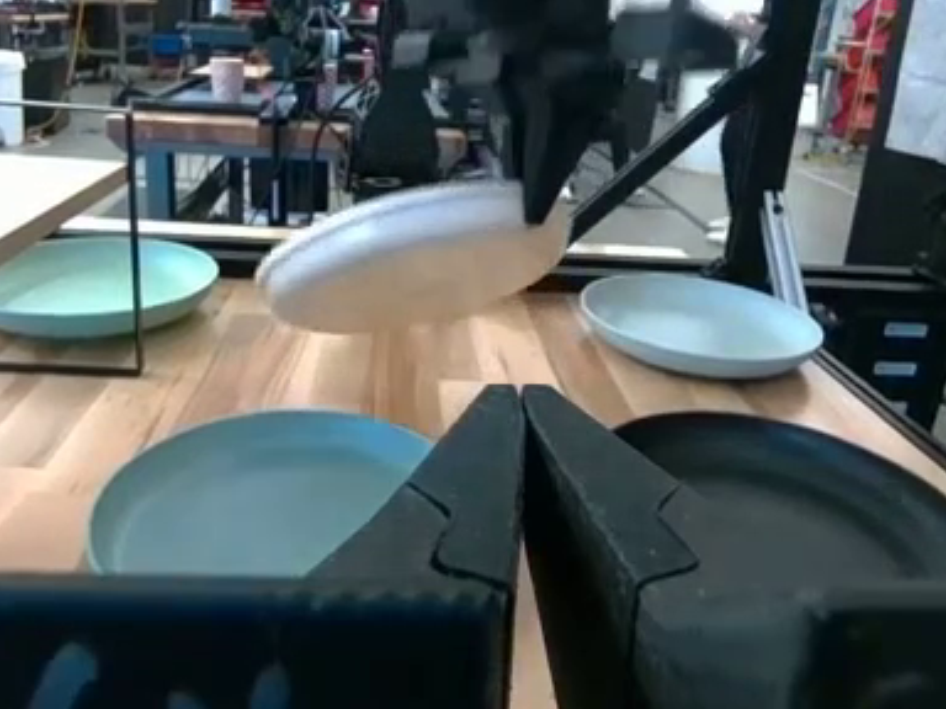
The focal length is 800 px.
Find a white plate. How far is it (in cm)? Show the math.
Location: (708, 328)
Edges: (582, 308), (818, 344)
Size in the image = √((818 − 582)² + (344 − 308)²) = 239 px
Real size ≈ 19.2 cm
Distance = focal length × real size / size in the image = 800 × 19.2 / 239 = 64.3 cm
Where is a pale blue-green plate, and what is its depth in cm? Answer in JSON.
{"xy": [80, 289], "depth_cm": 66.6}
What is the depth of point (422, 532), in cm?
6.5
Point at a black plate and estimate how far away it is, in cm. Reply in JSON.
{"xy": [824, 520], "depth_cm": 43.0}
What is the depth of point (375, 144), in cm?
79.6
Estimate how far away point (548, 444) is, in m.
0.085
